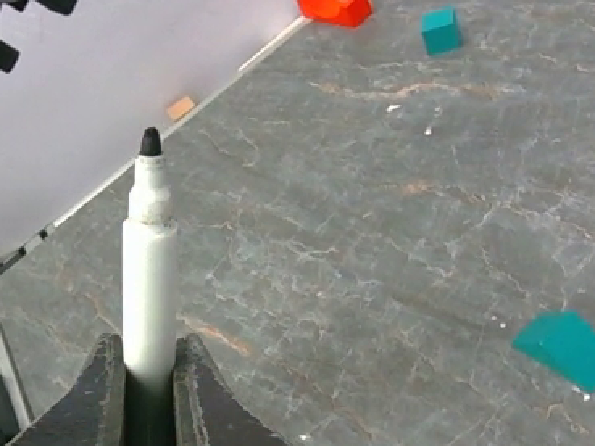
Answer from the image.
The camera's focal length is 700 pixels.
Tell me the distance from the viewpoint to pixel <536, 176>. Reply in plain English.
Its depth is about 0.49 m.
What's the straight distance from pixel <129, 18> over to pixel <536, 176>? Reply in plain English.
About 0.43 m, straight-line.
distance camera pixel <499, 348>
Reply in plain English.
Depth: 0.42 m.
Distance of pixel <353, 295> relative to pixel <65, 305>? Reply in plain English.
Roughly 0.27 m.
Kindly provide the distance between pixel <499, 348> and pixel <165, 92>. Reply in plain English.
Best guess: 0.49 m.
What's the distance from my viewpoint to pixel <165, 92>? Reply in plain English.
About 0.77 m from the camera.
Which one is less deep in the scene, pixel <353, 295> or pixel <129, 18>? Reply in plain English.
Pixel <353, 295>, I think.
